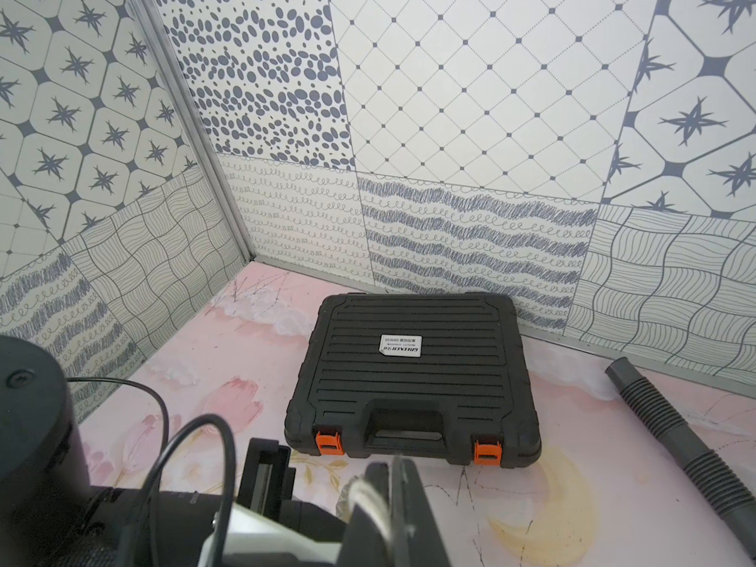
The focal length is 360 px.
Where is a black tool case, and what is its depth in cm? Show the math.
Position in the image: (443, 402)
Edge pixels: (301, 368), (529, 382)
Apparent span = √((529 − 301)² + (382 − 368)²) = 228 px
Physical span ≈ 35.8 cm
Distance from the camera = focal length × physical span ÷ apparent span = 360 × 35.8 ÷ 228 = 56.5 cm
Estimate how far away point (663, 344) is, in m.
0.62
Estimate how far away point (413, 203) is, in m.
0.68
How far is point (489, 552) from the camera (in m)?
0.46
